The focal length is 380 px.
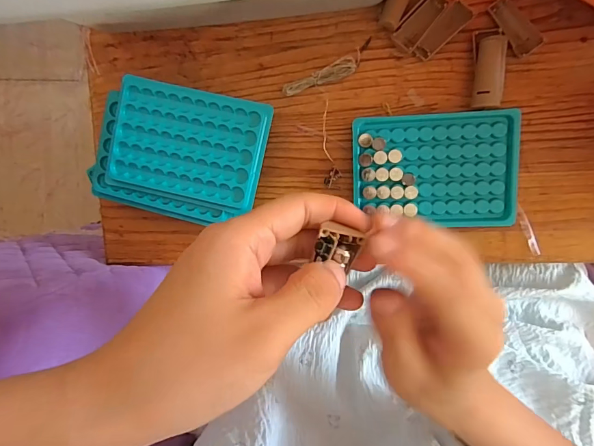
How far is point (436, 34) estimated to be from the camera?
12.67 inches

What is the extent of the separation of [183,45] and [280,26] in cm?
8.9

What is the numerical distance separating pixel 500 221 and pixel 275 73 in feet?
0.764

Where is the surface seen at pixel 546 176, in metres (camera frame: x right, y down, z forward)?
(0.210, -0.039, 0.332)

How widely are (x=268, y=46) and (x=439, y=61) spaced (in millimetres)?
147

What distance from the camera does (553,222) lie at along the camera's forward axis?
337 mm

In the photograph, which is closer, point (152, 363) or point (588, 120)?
point (152, 363)

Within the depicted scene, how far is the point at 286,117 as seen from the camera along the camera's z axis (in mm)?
346

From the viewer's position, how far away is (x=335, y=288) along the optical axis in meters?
0.152

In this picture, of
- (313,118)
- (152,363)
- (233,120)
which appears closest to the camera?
(152,363)

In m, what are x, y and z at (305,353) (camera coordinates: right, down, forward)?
(0.007, 0.109, 0.320)

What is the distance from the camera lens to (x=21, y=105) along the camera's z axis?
0.872 m

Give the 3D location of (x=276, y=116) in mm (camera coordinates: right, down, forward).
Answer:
(-19, -96, 346)

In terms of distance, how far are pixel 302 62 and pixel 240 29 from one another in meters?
0.062

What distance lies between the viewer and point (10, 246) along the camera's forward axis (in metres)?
0.405

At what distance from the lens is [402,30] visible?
0.320 m

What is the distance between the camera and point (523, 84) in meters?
0.324

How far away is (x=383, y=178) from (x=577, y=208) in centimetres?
16.5

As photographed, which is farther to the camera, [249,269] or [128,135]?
[128,135]

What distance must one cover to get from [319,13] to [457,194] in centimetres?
19.5

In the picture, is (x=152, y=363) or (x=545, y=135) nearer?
(x=152, y=363)

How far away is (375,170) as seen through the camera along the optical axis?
331 mm

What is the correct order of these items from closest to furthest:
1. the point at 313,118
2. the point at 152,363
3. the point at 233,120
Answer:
the point at 152,363
the point at 233,120
the point at 313,118
